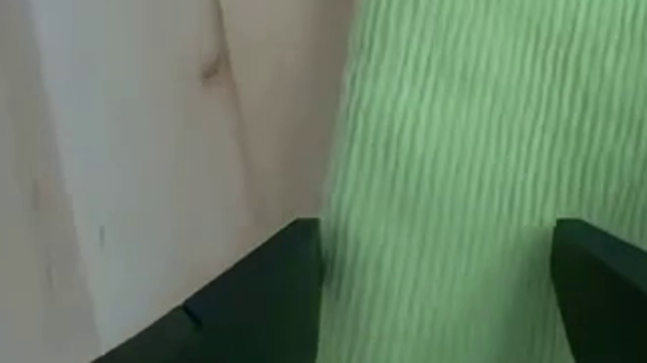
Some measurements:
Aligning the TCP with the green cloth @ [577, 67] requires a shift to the right.
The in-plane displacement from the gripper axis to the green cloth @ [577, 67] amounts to 0.9 in to the right and 1.0 in up.
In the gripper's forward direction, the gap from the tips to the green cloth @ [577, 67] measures 0.7 in.
